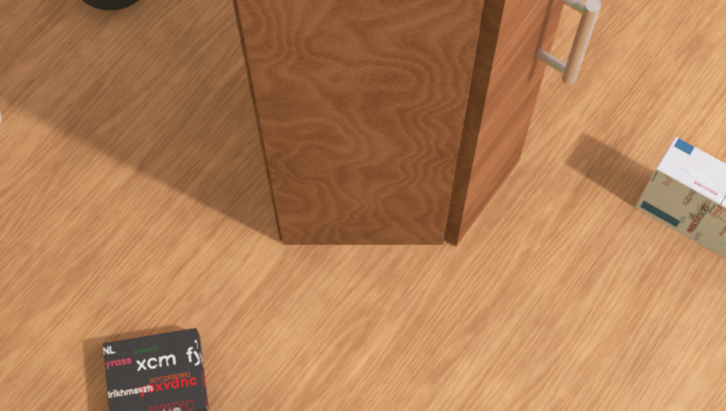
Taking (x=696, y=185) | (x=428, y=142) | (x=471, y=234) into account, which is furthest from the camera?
(x=471, y=234)

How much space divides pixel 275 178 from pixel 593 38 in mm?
412

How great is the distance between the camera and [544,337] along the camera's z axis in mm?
1099

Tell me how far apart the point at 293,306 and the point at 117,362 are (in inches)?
6.59

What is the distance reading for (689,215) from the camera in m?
1.097

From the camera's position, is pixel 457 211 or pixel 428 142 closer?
pixel 428 142

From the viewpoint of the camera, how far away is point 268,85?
0.835 meters

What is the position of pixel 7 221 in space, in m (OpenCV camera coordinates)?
(-0.342, 0.015, 1.145)

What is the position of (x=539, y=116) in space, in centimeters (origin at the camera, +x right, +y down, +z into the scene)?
(17.6, -8.9, 118.5)

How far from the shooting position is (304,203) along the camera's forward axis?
1.038m

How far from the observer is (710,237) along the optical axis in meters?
1.110

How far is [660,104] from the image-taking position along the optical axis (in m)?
1.189

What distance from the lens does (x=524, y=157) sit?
1.168m

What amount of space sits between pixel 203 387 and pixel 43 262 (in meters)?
0.207

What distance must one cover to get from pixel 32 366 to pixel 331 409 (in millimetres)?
277

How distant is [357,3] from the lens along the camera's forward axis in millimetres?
736

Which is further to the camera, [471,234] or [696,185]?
[471,234]

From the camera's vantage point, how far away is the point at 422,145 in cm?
92.6

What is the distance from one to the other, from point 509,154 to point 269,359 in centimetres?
28.9

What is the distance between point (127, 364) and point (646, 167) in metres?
0.529

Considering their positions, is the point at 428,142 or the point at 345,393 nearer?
the point at 428,142

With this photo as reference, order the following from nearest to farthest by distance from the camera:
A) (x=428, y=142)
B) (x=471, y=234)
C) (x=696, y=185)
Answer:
1. (x=428, y=142)
2. (x=696, y=185)
3. (x=471, y=234)

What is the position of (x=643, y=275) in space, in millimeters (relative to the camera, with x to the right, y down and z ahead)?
(264, 66, 1122)
